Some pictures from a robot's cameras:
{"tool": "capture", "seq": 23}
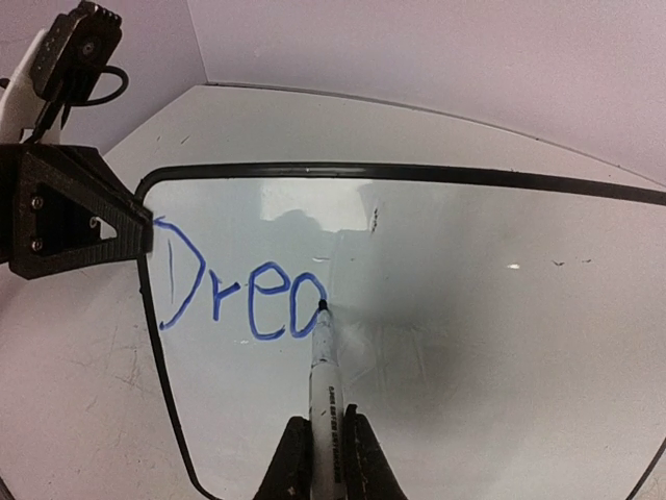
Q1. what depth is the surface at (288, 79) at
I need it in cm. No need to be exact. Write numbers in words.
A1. Sixty-six centimetres

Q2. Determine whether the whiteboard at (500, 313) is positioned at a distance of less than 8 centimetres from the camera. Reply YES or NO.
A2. NO

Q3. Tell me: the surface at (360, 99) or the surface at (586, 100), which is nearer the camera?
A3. The surface at (586, 100)

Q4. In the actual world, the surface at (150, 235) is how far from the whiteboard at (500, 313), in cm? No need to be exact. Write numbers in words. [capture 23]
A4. Sixteen centimetres

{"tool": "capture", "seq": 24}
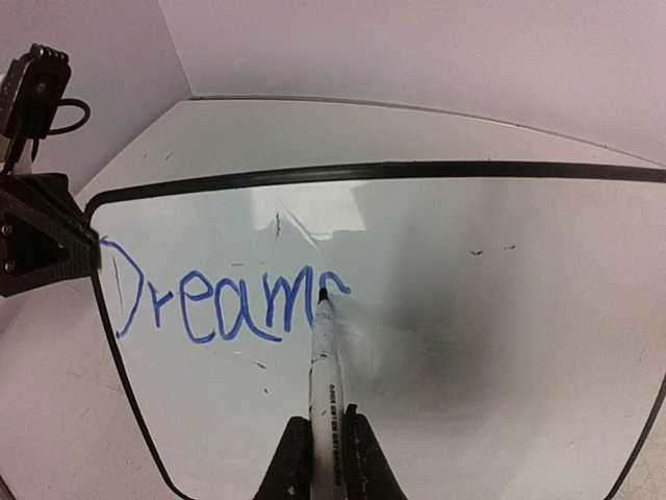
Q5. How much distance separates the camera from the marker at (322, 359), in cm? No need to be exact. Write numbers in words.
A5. Eleven centimetres

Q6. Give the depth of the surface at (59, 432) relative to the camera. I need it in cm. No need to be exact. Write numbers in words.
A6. Twenty-six centimetres

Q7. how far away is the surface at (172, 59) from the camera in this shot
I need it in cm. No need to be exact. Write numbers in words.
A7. Sixty-nine centimetres

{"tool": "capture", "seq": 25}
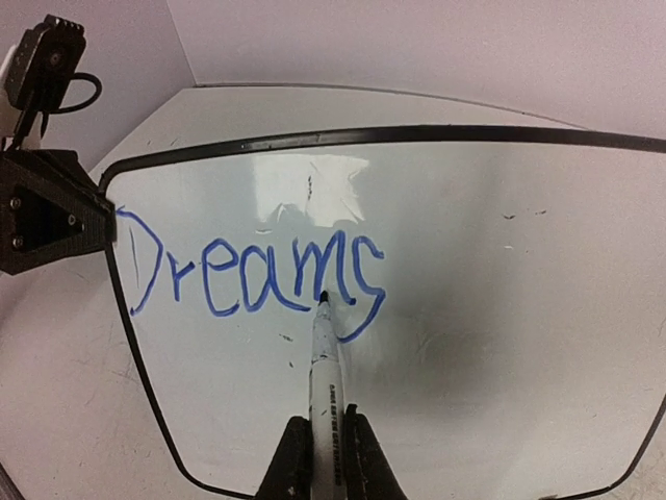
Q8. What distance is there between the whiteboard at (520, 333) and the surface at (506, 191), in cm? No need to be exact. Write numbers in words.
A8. Six centimetres

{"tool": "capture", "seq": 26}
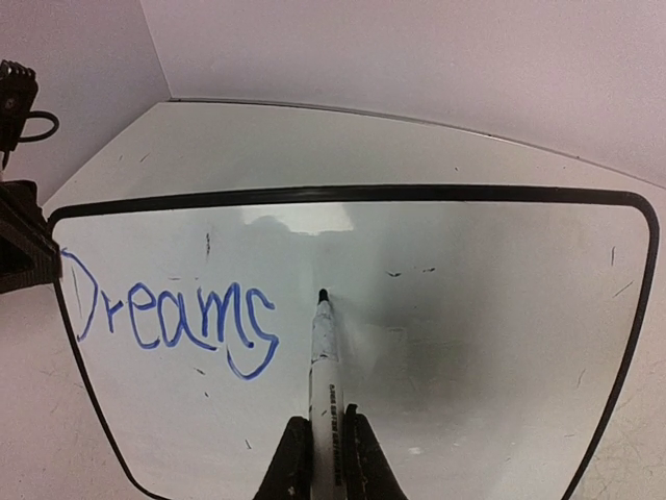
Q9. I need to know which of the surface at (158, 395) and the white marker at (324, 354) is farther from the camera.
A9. The surface at (158, 395)

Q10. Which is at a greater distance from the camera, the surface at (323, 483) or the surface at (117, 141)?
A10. The surface at (117, 141)

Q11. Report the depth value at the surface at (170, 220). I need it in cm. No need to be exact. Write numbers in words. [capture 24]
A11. Fourteen centimetres

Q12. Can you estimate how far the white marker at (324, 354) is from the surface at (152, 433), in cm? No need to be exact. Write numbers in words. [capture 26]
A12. Fourteen centimetres

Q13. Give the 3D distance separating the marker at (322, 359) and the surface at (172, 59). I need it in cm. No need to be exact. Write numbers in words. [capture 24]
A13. Eighty-two centimetres

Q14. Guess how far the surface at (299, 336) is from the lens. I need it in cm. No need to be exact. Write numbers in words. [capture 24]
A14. Fifteen centimetres

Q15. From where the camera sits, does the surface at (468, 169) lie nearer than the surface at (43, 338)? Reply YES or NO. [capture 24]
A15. YES

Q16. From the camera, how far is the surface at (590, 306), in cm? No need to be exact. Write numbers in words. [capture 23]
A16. Thirteen centimetres

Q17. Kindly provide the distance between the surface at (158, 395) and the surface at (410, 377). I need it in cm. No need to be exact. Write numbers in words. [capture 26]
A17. Thirteen centimetres

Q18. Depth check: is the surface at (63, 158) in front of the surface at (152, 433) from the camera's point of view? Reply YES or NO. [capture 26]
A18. NO

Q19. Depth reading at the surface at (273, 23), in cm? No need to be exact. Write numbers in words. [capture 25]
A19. Fifty-six centimetres

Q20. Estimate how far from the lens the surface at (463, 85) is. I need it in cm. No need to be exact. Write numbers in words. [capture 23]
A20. Fifty-one centimetres

